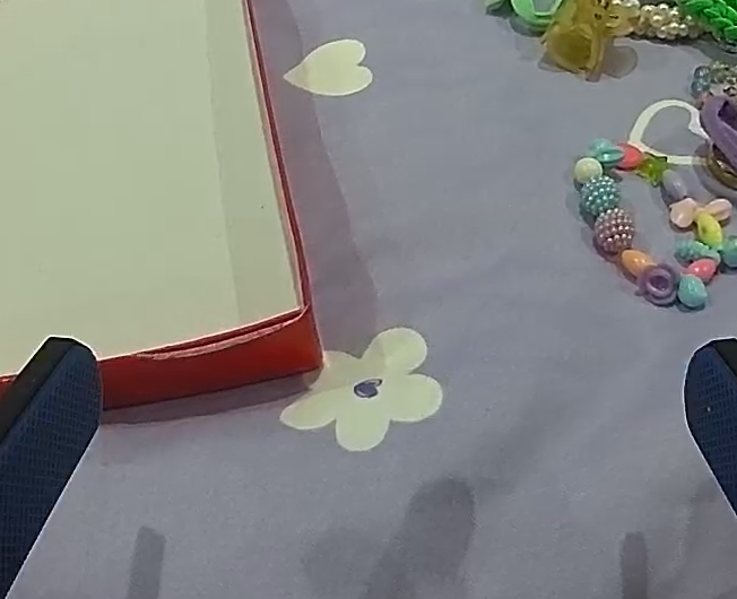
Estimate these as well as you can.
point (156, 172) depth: 25.5cm.
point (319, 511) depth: 16.3cm.
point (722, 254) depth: 19.8cm.
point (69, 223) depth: 24.3cm.
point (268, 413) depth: 18.3cm.
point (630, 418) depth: 17.3cm.
